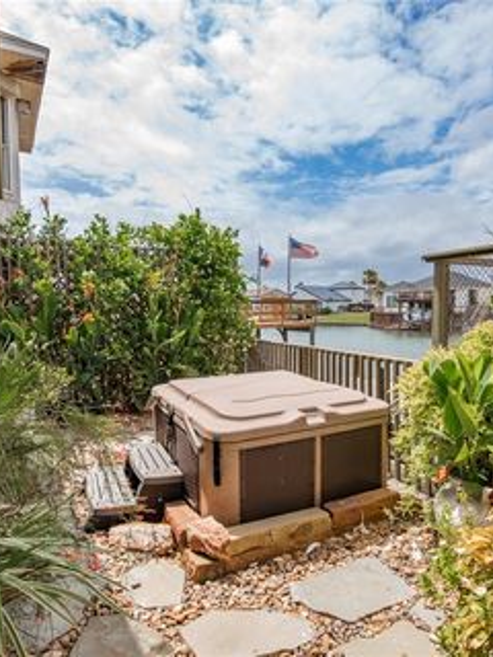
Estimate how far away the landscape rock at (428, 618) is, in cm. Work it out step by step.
Edges: (410, 608), (441, 624)
Physical size ~ 16.9 cm
Size in the image = sqrt((441 - 410)**2 + (624 - 608)**2) = 35 px
Focal length ~ 480 px
Depth = focal length * physical size / size in the image = 480 * 16.9 / 35 = 231.8 cm
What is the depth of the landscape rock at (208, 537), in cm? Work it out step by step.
Edges: (185, 536), (231, 536)
Physical size ~ 26.8 cm
Size in the image = 231 - 185 = 46 px
Depth = focal length * physical size / size in the image = 480 * 26.8 / 46 = 279.7 cm
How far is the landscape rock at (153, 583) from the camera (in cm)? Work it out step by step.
Edges: (122, 583), (185, 583)
Physical size ~ 34.4 cm
Size in the image = 185 - 122 = 63 px
Depth = focal length * physical size / size in the image = 480 * 34.4 / 63 = 262.1 cm
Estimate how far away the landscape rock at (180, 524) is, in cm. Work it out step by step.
Edges: (182, 501), (182, 547)
Physical size ~ 30.0 cm
Size in the image = 547 - 501 = 46 px
Depth = focal length * physical size / size in the image = 480 * 30.0 / 46 = 313.0 cm
